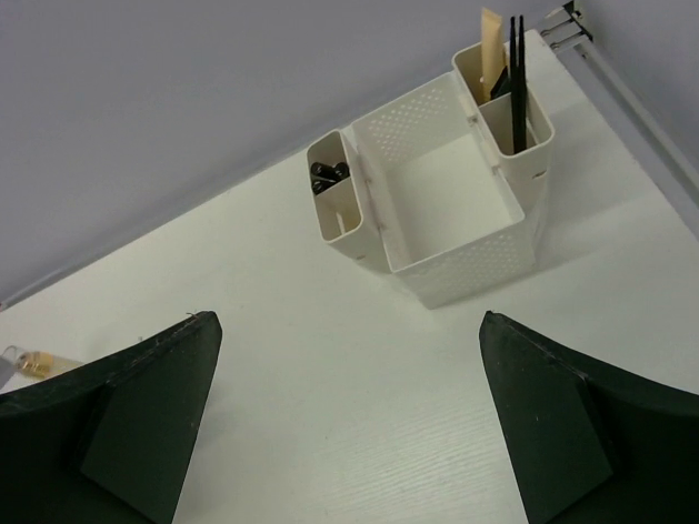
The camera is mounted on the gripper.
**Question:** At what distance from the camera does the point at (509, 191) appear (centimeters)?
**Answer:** 36.6 cm

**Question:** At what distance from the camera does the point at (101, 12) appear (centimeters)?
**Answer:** 46.9 cm

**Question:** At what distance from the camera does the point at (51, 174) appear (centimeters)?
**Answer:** 64.2 cm

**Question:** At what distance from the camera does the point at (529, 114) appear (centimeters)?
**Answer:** 37.2 cm

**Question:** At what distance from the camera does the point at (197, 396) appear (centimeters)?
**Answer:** 12.8 cm

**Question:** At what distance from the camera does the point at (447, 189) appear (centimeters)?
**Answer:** 50.7 cm

